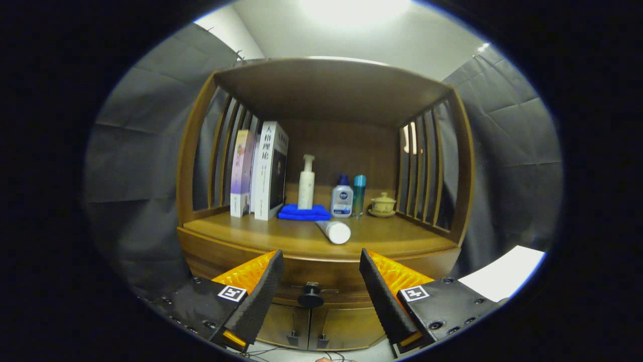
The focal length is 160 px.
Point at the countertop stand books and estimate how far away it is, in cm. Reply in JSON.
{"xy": [261, 171], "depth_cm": 35.8}
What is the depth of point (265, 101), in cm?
39.5
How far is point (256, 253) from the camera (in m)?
0.208
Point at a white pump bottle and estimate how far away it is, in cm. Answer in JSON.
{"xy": [307, 183], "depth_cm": 46.0}
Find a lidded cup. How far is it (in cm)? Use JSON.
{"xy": [383, 205], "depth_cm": 46.6}
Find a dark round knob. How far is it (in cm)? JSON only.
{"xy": [311, 296], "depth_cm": 17.9}
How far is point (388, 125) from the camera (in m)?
0.530
